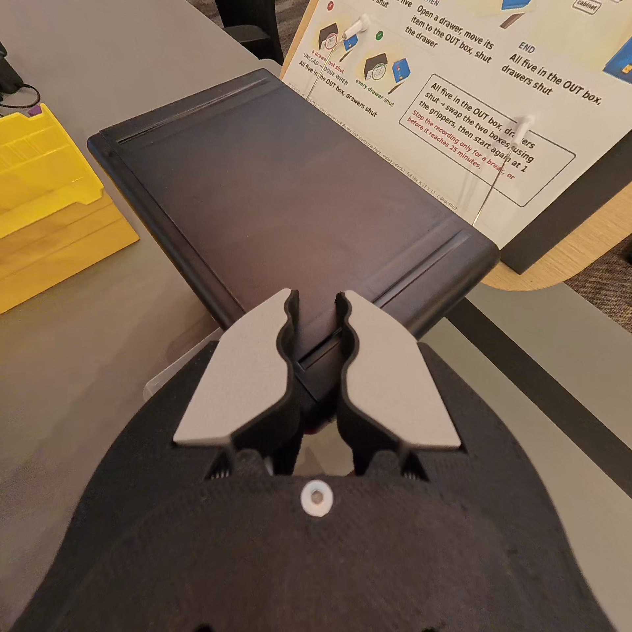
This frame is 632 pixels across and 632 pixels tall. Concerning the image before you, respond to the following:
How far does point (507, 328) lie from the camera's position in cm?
37.4

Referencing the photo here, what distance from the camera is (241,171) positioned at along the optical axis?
7.20 inches

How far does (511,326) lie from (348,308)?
37.1 centimetres

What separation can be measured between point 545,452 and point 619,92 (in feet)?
1.132

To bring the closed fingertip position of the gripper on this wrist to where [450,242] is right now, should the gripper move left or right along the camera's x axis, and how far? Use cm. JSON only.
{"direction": "right", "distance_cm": 8.2}

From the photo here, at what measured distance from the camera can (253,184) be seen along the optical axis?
0.178 m

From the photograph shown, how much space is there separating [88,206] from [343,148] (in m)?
0.334

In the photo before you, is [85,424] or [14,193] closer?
[85,424]

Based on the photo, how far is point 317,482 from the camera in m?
0.052

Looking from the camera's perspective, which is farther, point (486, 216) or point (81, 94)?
point (81, 94)

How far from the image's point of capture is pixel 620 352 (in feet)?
1.187

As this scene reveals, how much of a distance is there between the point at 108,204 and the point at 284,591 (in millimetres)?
447

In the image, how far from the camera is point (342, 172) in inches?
7.28

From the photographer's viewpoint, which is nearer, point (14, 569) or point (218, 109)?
point (218, 109)

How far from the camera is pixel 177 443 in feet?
0.203

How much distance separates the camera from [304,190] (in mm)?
177

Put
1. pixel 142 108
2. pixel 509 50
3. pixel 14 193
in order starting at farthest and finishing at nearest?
pixel 142 108 → pixel 14 193 → pixel 509 50

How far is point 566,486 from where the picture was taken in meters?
0.300

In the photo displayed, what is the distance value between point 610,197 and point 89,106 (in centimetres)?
85.2

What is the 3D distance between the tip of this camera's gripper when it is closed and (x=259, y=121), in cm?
15.8

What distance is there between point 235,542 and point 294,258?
13.3 centimetres

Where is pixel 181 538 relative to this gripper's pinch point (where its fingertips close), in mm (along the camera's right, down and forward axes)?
(-23, 47, -99)

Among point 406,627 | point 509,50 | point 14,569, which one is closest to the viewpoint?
point 406,627

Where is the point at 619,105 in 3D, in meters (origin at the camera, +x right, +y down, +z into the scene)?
(0.191, -0.132, 0.167)

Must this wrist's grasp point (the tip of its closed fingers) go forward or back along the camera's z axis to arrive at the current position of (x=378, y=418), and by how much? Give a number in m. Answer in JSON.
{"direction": "back", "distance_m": 0.075}

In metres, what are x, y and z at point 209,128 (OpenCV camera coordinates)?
(-0.080, -0.140, 0.199)

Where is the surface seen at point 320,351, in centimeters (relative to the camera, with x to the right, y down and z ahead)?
(0.2, 1.8, 13.5)
